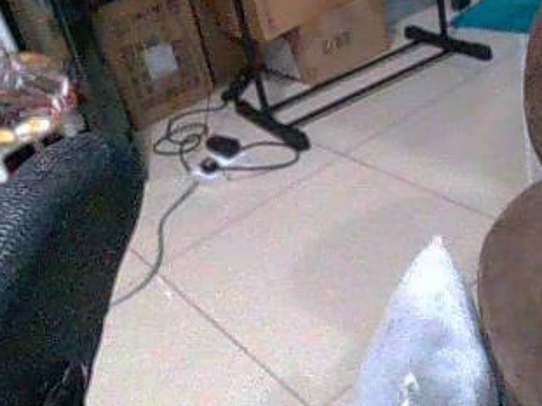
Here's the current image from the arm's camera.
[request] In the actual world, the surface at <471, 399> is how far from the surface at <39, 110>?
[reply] 52.1 inches
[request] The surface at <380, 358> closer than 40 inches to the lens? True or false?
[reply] true
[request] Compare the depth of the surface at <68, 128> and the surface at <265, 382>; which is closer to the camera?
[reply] the surface at <265, 382>
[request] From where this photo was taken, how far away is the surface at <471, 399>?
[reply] 26.2 inches
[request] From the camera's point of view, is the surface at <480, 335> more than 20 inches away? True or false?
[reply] true
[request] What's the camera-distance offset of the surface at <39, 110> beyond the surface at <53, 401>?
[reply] 63.7 inches
